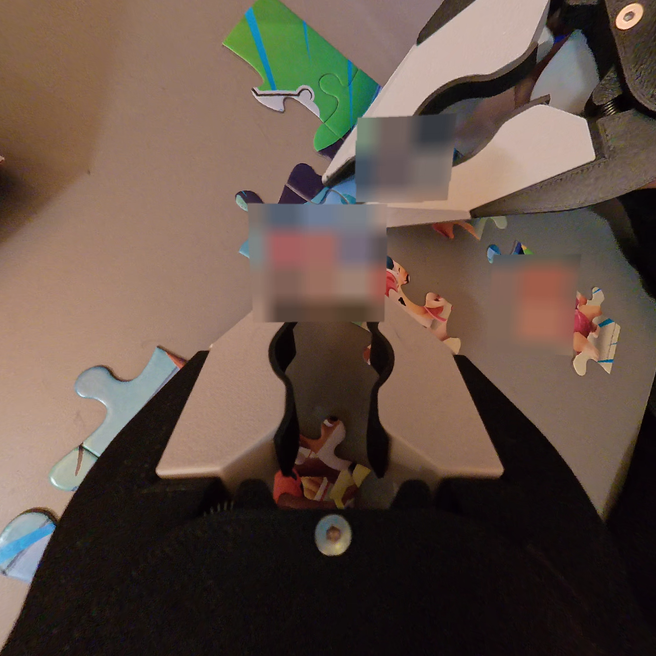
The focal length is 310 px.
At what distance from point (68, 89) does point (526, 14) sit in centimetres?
17.4

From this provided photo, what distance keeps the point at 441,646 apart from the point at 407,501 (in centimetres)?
2.0

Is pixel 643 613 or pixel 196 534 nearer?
pixel 196 534

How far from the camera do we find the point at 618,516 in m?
0.21

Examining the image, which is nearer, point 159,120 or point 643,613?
point 159,120

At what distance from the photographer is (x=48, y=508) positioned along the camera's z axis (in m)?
0.12

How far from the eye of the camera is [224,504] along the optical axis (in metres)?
0.07

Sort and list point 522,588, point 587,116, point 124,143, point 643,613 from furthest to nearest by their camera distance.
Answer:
point 643,613 > point 124,143 > point 587,116 > point 522,588

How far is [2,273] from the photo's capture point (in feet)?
0.39

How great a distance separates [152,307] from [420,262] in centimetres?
13.8

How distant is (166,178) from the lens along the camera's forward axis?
14.0 cm

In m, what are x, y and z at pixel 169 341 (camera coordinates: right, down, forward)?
(-0.067, 0.006, 0.135)

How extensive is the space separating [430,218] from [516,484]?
0.10 meters

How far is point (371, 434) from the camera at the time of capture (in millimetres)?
85

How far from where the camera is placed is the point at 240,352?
9.6cm

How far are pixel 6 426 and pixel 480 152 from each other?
0.652ft

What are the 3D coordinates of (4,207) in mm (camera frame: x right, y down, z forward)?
(-122, -45, 121)

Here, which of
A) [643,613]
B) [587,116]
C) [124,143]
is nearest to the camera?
[587,116]

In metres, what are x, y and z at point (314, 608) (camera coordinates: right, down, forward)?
(-0.002, 0.038, 0.043)

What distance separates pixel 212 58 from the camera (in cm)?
15.1

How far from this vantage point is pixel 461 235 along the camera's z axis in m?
0.19
